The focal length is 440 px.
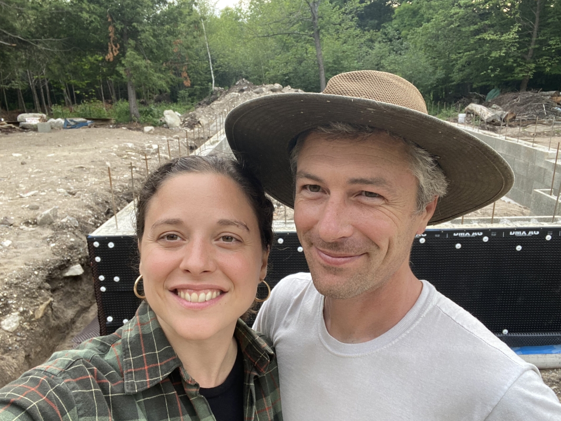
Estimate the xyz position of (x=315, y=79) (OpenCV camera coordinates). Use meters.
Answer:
(2.33, -8.69, 29.67)

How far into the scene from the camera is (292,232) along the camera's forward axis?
3798 millimetres

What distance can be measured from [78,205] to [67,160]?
3.71 meters

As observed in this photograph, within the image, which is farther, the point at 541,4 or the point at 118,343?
the point at 541,4

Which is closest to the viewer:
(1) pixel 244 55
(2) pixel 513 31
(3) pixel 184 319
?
(3) pixel 184 319

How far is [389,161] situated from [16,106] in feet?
115

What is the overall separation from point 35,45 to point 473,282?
19.0 metres

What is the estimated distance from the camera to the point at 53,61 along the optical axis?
18.8 meters

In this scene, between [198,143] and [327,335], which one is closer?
[327,335]

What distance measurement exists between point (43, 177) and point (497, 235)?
26.0 ft

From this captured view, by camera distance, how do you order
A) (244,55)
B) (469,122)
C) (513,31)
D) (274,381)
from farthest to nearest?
1. (244,55)
2. (513,31)
3. (469,122)
4. (274,381)

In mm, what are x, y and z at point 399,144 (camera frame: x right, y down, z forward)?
(368, -204, 1364)

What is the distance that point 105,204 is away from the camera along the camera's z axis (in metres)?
7.49

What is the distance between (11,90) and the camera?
30.3 metres

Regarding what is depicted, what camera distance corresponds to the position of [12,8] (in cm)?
1649

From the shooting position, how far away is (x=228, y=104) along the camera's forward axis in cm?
2253

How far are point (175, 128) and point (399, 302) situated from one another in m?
18.1

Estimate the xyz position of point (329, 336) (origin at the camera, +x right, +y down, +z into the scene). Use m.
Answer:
(0.16, 0.41, 1.42)

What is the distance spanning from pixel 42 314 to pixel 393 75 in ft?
15.7

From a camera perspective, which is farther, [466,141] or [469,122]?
[469,122]

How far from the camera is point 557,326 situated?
411 cm

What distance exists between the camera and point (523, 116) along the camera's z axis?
19162 millimetres

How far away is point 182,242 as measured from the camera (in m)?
1.27
